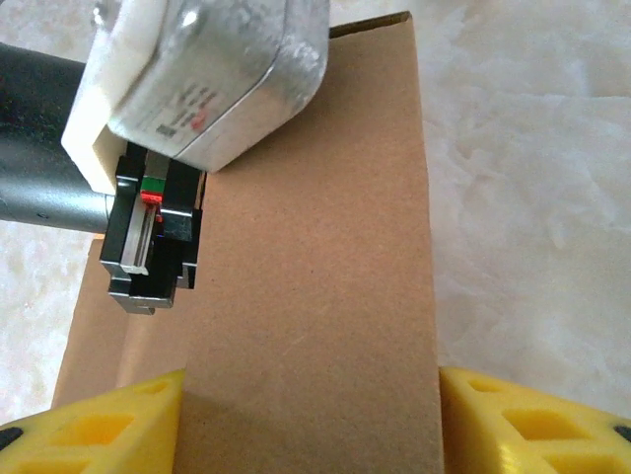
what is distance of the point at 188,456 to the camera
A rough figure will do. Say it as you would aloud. seven centimetres
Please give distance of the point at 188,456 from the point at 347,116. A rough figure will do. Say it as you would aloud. eight centimetres
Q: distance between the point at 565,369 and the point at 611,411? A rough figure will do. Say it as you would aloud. two centimetres
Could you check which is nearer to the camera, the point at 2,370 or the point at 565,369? the point at 565,369
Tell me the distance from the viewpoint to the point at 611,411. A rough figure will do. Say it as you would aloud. seventeen centimetres
